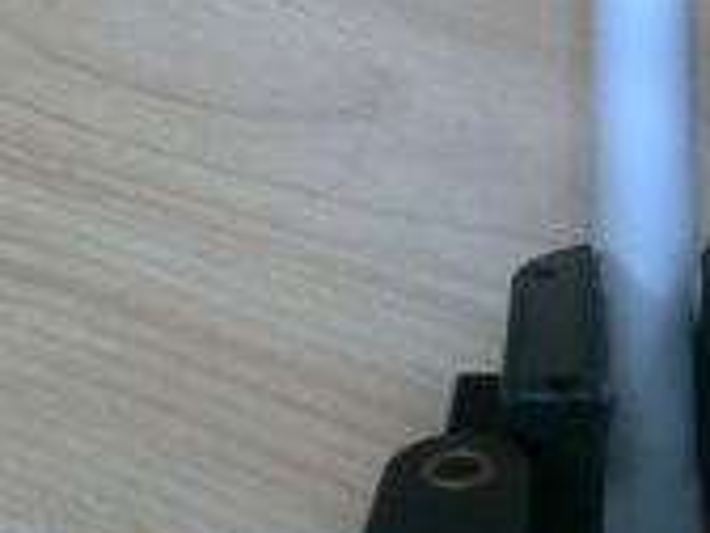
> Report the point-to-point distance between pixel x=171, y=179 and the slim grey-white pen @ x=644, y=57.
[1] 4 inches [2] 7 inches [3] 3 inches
3
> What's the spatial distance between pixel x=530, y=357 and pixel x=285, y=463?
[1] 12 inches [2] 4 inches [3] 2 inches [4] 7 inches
3
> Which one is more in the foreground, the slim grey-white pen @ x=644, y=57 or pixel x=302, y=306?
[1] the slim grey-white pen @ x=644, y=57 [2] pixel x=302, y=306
1
